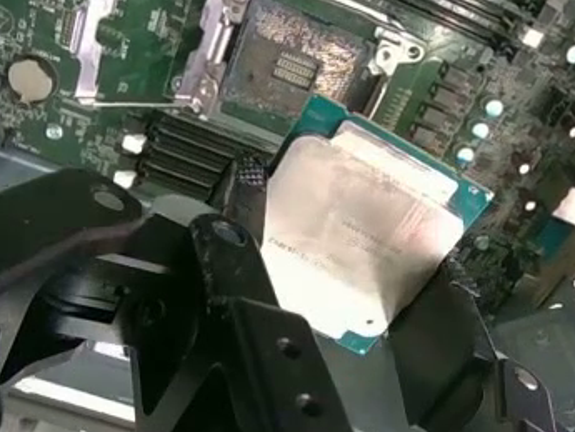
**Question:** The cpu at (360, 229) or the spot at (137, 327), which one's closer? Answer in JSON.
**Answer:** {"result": "spot at (137, 327)"}

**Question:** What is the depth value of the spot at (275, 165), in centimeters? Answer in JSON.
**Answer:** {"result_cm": 14.3}

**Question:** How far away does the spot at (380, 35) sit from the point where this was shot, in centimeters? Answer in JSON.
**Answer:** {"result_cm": 30.3}

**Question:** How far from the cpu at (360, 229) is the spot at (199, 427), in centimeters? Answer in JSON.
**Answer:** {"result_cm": 6.7}

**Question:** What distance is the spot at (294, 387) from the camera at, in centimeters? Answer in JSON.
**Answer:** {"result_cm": 7.7}

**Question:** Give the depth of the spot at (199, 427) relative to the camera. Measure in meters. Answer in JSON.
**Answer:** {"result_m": 0.086}

